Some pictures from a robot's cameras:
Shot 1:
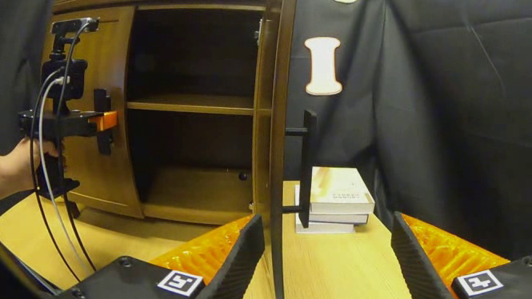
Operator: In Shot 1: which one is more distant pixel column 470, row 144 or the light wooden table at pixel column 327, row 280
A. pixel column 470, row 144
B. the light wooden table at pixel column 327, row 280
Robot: A
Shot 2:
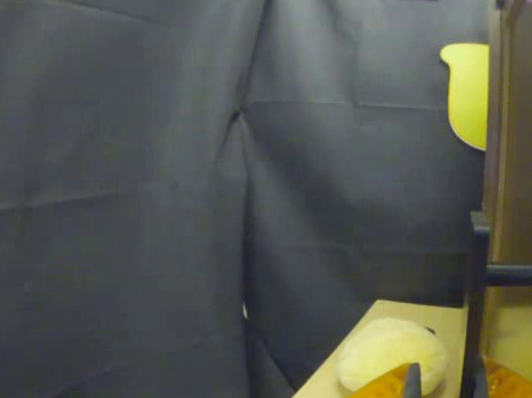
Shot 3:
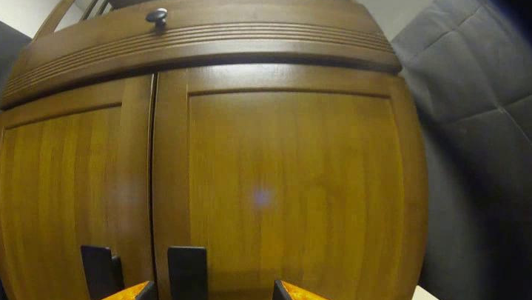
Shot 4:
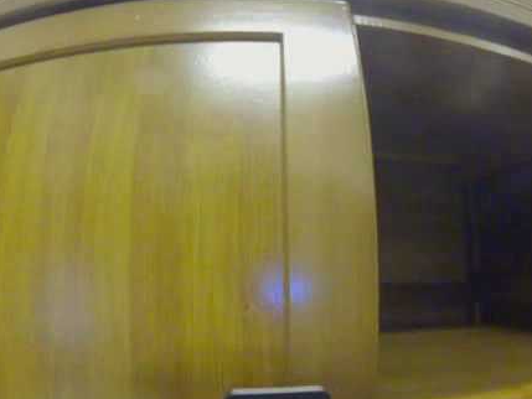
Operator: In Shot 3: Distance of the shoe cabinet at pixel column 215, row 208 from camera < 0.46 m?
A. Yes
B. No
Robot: A
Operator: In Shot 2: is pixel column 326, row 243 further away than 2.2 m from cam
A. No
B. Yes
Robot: A
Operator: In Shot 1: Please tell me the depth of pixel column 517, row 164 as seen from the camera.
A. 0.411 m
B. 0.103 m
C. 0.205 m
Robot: A
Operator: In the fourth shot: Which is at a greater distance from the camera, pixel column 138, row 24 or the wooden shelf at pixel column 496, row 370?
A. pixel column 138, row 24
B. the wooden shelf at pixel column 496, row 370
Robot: B
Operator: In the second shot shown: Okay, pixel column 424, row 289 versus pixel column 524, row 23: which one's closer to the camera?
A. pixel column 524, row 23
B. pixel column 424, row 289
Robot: A
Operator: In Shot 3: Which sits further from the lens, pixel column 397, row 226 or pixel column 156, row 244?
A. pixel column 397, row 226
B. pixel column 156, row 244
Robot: A
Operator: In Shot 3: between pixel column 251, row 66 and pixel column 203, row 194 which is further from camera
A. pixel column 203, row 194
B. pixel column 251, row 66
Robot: B
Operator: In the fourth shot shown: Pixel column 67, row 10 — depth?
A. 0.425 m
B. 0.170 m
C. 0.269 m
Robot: B
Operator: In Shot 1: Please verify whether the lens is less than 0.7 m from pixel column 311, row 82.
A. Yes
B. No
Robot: B
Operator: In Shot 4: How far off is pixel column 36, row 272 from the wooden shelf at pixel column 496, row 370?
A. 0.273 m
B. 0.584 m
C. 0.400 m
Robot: A
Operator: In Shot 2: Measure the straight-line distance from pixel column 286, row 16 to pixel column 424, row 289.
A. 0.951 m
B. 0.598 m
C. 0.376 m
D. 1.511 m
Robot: A
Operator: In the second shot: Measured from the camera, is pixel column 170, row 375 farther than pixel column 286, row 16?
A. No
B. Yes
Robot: A
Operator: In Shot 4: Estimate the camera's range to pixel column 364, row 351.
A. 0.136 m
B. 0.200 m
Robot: A
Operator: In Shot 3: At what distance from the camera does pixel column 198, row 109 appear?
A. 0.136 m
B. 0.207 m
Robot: B
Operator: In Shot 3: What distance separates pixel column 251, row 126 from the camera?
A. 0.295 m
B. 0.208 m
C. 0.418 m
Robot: B
